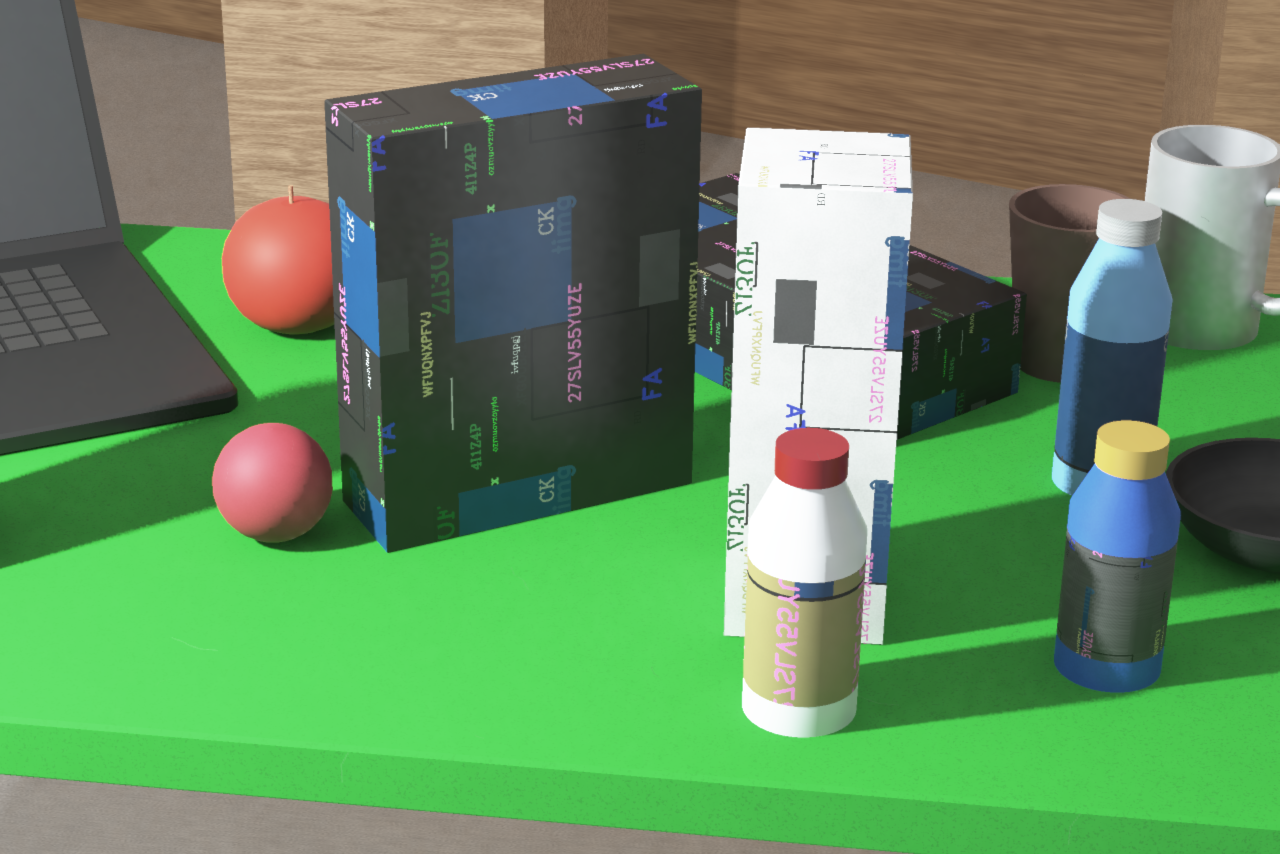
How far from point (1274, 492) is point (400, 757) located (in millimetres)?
468

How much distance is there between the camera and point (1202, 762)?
3.310 feet

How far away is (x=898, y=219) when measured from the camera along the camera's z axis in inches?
39.32

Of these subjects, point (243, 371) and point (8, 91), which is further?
point (8, 91)

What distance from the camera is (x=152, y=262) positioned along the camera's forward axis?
1.476 metres

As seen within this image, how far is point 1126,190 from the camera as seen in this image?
12.795 feet

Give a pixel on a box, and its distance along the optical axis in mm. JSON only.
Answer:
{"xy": [514, 294], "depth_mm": 1132}

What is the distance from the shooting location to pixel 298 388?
132.0 cm

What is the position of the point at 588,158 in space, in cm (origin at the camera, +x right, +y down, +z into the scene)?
(-2.4, -12.3, 112.0)

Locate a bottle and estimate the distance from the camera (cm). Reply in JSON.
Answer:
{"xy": [1119, 563], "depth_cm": 102.8}

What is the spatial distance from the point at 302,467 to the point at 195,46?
11.881 feet

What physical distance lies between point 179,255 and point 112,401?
231 millimetres

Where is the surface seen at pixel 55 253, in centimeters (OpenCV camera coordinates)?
(-34.9, -10.4, 145.6)

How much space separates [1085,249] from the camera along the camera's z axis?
1.295 meters

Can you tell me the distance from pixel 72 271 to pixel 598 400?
41.0cm

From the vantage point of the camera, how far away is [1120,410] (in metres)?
1.191

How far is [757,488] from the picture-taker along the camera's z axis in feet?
3.474

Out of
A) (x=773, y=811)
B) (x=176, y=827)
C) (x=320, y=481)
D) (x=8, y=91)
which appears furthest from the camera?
(x=176, y=827)
